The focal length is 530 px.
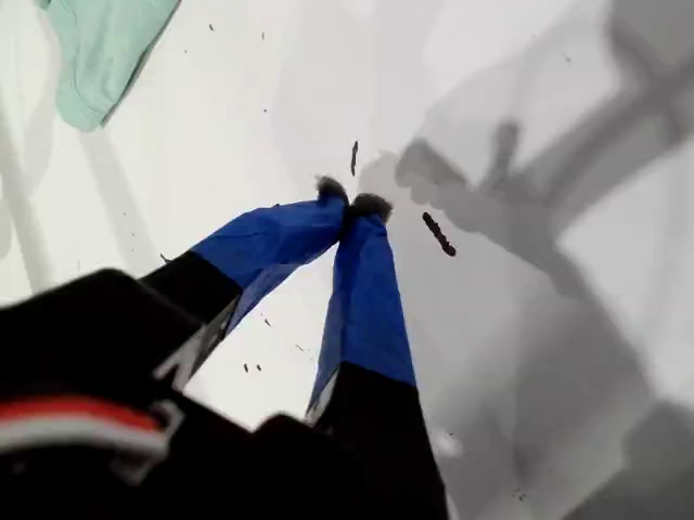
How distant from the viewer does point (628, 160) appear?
0.131 meters

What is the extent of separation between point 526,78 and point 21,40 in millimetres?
359

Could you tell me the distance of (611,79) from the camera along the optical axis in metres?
0.129

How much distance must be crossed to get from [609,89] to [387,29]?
0.224 ft

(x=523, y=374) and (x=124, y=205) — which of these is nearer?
(x=523, y=374)

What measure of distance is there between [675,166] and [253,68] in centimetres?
14.9

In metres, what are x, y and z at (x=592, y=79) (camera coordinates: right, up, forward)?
(0.061, 0.044, 0.132)

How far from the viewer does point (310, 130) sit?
0.195 metres

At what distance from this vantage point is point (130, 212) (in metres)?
0.307

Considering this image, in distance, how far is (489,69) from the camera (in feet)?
0.481

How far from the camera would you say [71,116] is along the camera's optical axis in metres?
0.315

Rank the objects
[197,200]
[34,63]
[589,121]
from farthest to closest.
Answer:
[34,63]
[197,200]
[589,121]

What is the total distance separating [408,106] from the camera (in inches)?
6.52

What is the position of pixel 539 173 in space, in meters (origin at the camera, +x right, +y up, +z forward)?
(0.053, 0.023, 0.145)

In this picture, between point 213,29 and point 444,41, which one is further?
point 213,29

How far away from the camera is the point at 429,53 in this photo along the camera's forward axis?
0.515ft

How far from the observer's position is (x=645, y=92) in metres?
0.125

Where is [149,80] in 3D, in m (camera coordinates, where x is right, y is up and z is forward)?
(-0.095, 0.088, 0.262)

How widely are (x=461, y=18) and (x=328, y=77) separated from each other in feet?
0.171

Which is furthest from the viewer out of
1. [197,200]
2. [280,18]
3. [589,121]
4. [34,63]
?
[34,63]

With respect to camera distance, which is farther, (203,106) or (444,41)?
(203,106)

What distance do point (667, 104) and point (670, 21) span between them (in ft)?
0.059
